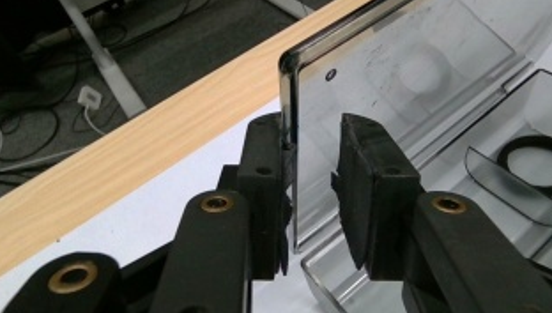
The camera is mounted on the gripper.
The distance between the lens and the spot at 101,175 is 0.32 m.
Measured point to point, the spot at 381,156 and the spot at 101,175 are 0.29 m apart.
Of the spot at 381,156 and the spot at 225,27, the lower depth value goes to the spot at 381,156.
Relative to the camera, the spot at 229,41 sits at a depth of 1.51 m.
The estimated depth of the spot at 239,15 from the camera is 1.62 m.
In the real scene, the spot at 239,15 and the spot at 225,27 are separated by 0.10 m, point to point.
